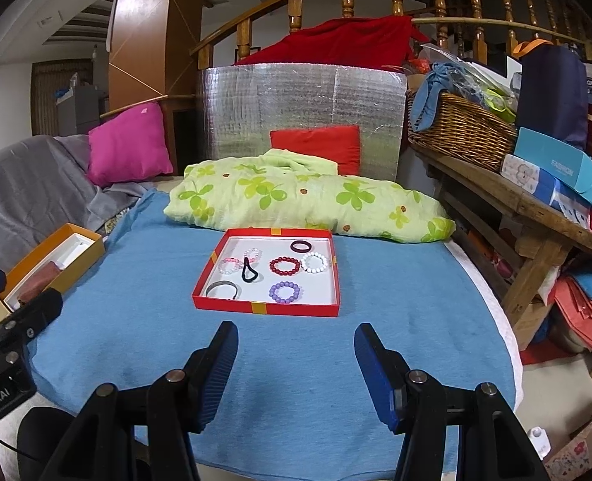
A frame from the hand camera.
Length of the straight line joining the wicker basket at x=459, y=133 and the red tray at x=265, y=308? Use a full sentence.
The Euclidean distance from the wicker basket at x=459, y=133 to the red tray at x=265, y=308 measures 79.1 cm.
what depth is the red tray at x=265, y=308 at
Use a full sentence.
The scene depth at the red tray at x=265, y=308 is 42.2 cm.
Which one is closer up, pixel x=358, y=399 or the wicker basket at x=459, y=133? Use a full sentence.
Of pixel x=358, y=399 and the wicker basket at x=459, y=133, the lower depth value goes to pixel x=358, y=399.
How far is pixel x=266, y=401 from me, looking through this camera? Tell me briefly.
The distance from the camera to pixel x=266, y=401 is 29.5 cm.
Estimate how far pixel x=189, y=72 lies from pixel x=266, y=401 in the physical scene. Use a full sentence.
Pixel x=189, y=72 lies at a distance from pixel x=266, y=401 of about 142.6 cm.
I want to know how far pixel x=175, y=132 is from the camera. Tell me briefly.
Looking through the camera, pixel x=175, y=132 is about 104.1 cm away.
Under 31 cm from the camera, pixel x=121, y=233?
Nope
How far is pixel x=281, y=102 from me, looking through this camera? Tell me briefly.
Pixel x=281, y=102 is at a depth of 107.8 cm.
